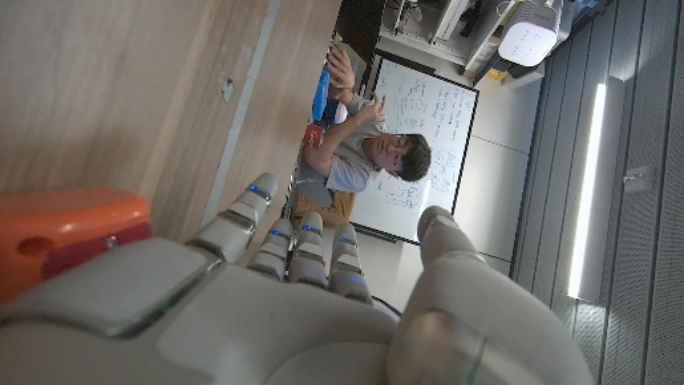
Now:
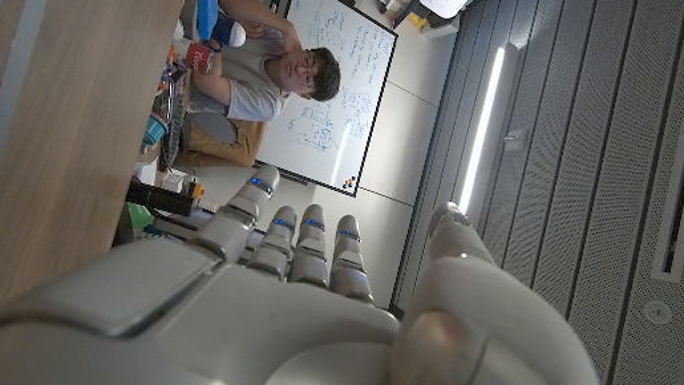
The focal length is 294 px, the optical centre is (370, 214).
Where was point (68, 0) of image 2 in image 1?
[260, 95]
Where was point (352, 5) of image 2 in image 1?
[432, 73]
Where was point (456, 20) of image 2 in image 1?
[541, 66]
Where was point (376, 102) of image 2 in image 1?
[461, 157]
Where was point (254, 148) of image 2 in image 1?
[347, 210]
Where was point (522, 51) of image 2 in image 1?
[629, 82]
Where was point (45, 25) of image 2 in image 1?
[246, 116]
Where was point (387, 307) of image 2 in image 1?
hidden
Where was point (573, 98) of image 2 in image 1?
out of view
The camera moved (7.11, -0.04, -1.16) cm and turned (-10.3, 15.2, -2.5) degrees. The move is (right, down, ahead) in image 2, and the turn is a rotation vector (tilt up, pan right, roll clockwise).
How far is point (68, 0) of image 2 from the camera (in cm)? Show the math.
Match in image 1: (260, 95)
Lens distortion: small, but non-square pixels can throw off triangulation
Depth by eye ≈ 23.0 cm
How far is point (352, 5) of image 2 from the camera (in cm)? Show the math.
Match in image 1: (432, 73)
Lens distortion: small, but non-square pixels can throw off triangulation
Depth by eye ≈ 205.4 cm
